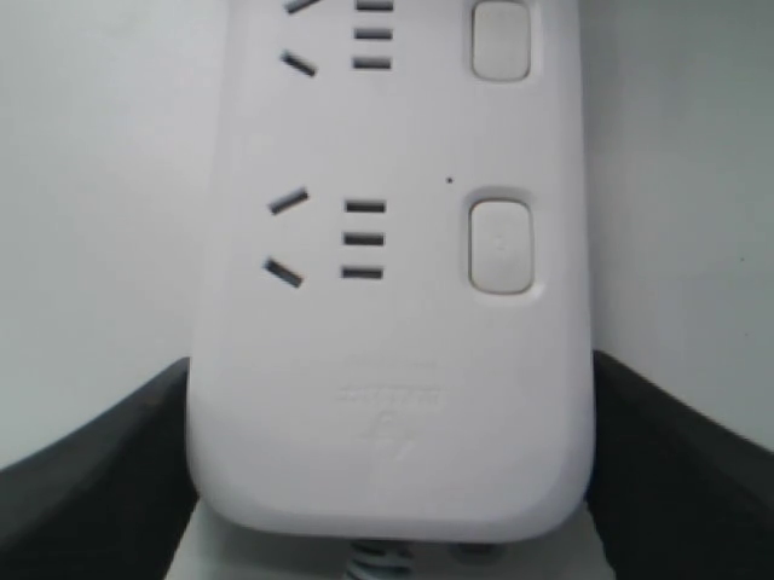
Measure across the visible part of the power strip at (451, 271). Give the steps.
Physical size ≈ 6.4 cm
Endpoints: (221, 271), (588, 271)
Apparent size = 588 − 221 = 367 px
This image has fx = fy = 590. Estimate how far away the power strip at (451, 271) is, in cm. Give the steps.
Depth = focal length × physical size ÷ apparent size = 590 × 6.4 ÷ 367 = 10.3 cm
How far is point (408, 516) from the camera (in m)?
0.093
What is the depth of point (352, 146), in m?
0.107
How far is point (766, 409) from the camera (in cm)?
13.0
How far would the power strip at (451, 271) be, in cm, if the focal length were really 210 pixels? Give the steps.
Depth = focal length × physical size ÷ apparent size = 210 × 6.4 ÷ 367 = 3.7 cm
